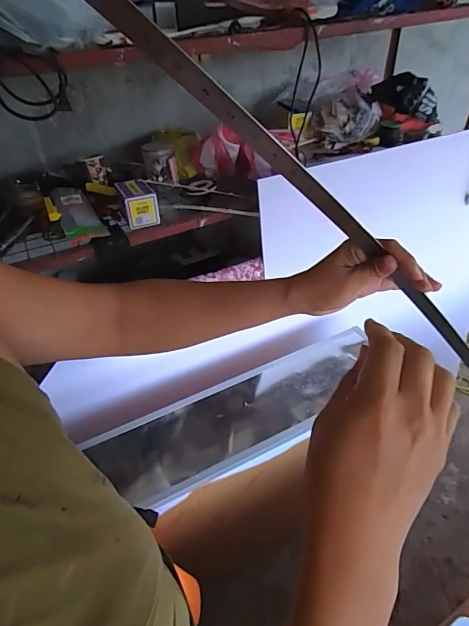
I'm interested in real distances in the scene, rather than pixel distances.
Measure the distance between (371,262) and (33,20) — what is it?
74.3 cm

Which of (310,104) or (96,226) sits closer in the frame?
(96,226)

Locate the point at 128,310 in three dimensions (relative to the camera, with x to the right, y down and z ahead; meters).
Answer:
(-0.123, -0.003, 0.453)

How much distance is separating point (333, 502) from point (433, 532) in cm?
150.6

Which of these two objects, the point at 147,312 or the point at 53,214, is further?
the point at 53,214

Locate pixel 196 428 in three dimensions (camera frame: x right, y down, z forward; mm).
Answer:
(-173, 525, 1783)

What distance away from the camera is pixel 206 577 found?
123.6 centimetres

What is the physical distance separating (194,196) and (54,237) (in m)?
0.39

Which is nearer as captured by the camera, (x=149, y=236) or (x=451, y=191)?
(x=149, y=236)

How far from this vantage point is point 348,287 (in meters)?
0.44

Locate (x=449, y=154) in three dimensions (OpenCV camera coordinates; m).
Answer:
(0.655, -0.484, 1.192)

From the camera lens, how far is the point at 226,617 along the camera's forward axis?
1217 mm

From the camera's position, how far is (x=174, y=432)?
5.551 ft

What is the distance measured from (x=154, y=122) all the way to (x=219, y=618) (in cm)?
157.9

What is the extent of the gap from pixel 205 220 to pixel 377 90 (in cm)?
88.3

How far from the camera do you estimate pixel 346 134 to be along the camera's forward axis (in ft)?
4.13

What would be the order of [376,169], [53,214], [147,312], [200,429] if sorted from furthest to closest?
[200,429]
[376,169]
[53,214]
[147,312]

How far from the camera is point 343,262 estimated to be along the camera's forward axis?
442mm

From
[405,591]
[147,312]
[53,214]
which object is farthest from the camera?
[405,591]

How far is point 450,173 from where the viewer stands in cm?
123.9

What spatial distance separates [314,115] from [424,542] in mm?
1516

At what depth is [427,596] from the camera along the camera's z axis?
4.200 feet

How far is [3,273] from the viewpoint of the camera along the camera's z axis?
0.34m
